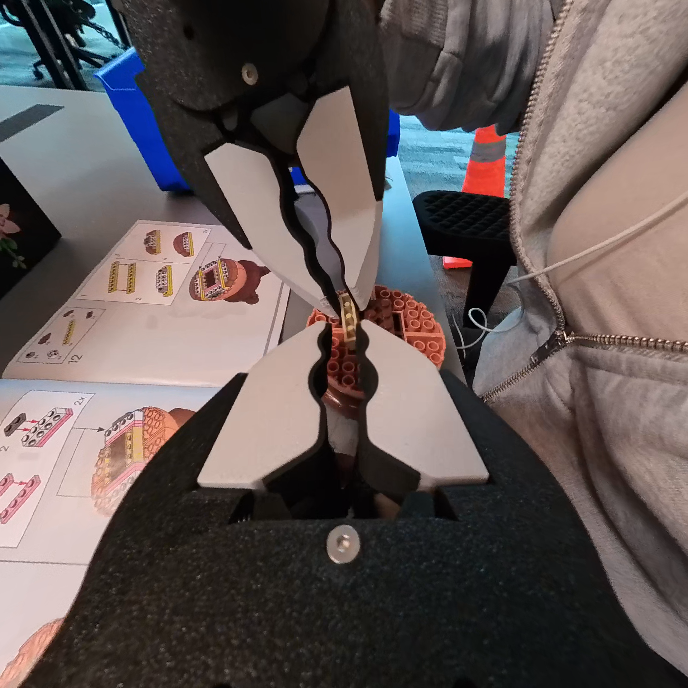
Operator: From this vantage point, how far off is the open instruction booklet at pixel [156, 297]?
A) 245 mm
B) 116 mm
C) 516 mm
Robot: A
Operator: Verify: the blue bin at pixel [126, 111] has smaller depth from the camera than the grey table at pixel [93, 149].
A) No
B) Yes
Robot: B
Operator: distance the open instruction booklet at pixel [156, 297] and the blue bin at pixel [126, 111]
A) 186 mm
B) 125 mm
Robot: A
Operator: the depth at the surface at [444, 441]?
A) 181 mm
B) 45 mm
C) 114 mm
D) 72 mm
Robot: D
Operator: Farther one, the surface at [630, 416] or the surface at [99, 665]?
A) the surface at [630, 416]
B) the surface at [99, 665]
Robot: A
